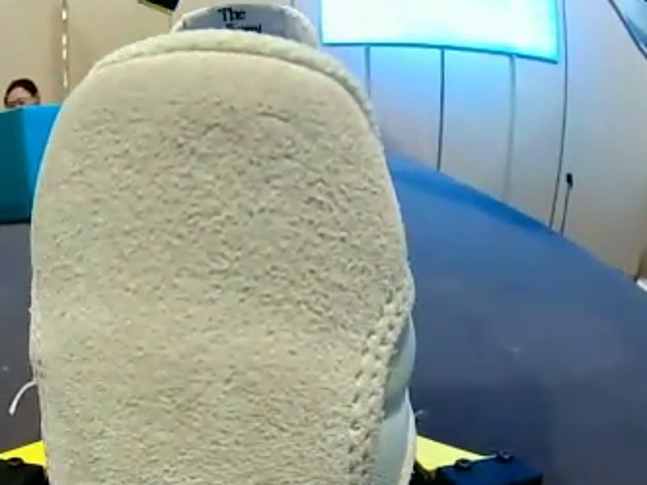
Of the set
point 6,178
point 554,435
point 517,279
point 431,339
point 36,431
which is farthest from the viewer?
point 6,178

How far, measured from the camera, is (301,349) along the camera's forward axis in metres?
0.06

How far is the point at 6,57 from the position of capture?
182.6 cm

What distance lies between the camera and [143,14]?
7.045 feet

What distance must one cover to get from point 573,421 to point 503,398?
0.129 ft

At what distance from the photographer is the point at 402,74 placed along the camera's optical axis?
2.10 m

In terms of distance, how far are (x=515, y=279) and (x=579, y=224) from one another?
96.39 inches

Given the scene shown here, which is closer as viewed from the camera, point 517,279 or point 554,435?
point 554,435

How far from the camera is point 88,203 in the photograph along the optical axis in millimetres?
52

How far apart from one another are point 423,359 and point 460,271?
0.14 m

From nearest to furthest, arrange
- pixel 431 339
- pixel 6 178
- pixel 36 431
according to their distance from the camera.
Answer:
pixel 36 431, pixel 431 339, pixel 6 178

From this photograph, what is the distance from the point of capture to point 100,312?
0.05m

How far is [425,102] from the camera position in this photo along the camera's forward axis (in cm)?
212.9

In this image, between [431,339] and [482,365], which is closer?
[482,365]

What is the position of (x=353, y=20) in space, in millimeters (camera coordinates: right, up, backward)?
(178, 1001, -1677)

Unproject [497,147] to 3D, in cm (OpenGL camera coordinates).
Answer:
(98.9, 53.7, -212.5)

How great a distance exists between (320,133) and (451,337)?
193mm

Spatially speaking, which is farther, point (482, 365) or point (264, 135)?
point (482, 365)

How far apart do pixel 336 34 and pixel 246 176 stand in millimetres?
1930

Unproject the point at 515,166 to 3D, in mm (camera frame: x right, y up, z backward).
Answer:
(1144, 456, -2222)

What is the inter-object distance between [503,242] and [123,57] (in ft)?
1.37

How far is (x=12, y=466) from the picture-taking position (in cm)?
5.8

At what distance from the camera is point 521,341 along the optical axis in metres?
0.22
